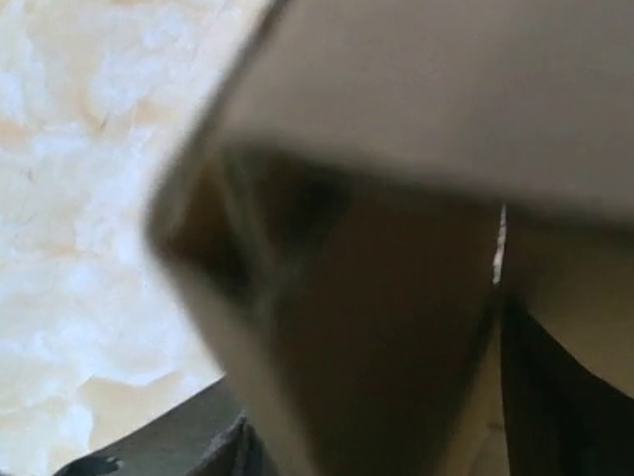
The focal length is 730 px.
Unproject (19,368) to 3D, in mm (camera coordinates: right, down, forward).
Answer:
(-90, 40, 236)

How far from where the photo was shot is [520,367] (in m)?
0.115

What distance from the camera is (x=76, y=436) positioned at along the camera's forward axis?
0.222 meters

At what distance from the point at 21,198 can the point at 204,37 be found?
3.44 inches

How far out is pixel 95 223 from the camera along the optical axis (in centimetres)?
25.4

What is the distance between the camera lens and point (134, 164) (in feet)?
0.859

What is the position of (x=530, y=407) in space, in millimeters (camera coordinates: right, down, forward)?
(32, 25, 105)

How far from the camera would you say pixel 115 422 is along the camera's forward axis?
22.1 centimetres

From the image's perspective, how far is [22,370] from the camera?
0.771 ft

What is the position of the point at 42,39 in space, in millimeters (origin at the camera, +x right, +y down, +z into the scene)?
(-105, -77, 297)

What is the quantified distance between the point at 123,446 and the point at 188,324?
147mm

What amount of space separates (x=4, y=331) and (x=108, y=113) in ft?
0.275

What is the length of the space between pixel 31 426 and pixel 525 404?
16.7 centimetres

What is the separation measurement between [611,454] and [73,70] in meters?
0.260

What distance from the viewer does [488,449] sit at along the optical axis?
0.186m

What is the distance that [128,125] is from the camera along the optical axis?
0.270 meters

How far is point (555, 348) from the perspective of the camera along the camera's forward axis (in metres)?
0.116
